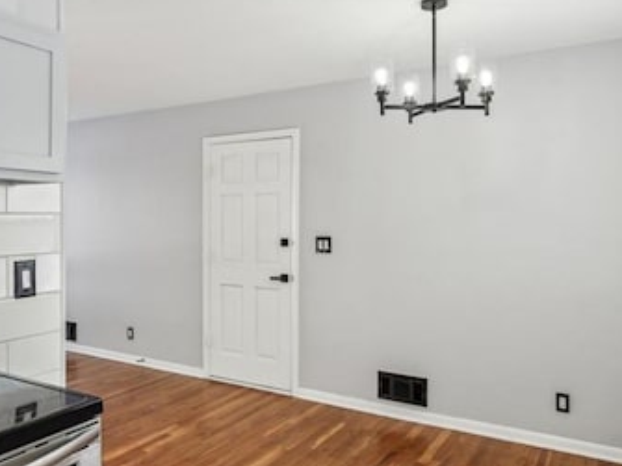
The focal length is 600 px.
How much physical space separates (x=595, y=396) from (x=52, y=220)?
323cm

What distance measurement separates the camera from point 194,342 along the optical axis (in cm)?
526

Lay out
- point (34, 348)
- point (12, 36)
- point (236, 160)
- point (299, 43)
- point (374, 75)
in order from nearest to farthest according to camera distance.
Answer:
point (12, 36), point (34, 348), point (374, 75), point (299, 43), point (236, 160)

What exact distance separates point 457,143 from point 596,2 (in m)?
1.25

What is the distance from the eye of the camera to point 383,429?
4.12 metres

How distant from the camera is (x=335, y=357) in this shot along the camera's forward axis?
4.59 meters

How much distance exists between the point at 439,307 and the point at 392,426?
87cm

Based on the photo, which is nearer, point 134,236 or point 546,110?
point 546,110

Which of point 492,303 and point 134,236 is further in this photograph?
point 134,236

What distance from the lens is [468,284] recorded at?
4.09m

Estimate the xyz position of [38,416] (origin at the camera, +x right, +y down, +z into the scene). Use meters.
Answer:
(-0.71, 0.48, 1.50)

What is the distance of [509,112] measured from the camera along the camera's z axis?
12.9ft

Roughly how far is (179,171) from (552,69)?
3.04m

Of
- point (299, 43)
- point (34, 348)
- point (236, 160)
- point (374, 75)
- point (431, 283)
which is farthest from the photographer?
point (236, 160)

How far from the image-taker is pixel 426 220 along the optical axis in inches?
166

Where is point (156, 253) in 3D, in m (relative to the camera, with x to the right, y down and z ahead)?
(-1.43, 0.19, 5.44)

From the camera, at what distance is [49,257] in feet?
7.17

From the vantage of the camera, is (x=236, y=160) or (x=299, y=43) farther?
(x=236, y=160)

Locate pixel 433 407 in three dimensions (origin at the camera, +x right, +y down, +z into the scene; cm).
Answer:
(81, 118, 423)

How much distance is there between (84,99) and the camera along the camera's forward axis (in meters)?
4.88

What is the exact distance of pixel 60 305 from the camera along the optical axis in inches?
87.9

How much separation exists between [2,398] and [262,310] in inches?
129

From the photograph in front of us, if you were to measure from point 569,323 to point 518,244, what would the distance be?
1.80 feet
